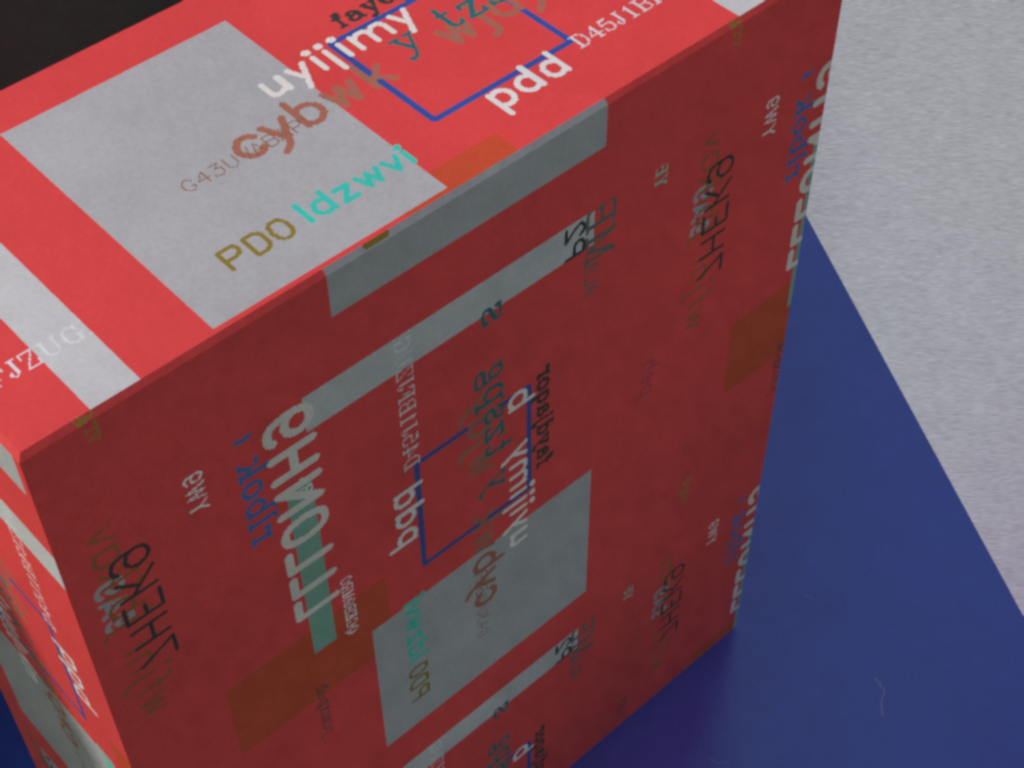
Distance (the spot at pixel (818, 225), the spot at pixel (279, 582)) (centimeters):
167.1
depth to the spot at pixel (813, 273) (centimeters):
50.0
the spot at pixel (710, 574) camera depth (centimeters):
38.4
nearest pick (the spot at pixel (724, 70), the spot at pixel (818, 225)):
spot at pixel (724, 70)
the spot at pixel (190, 762) z distance from camera (centimeters):
26.8
the spot at pixel (279, 582) distance from viewpoint (centimeters):
25.6
the spot at pixel (696, 131) distance from lens (centimeters):
26.6
the spot at pixel (710, 574)–the spot at pixel (190, 762) distance (centimeters):
15.2
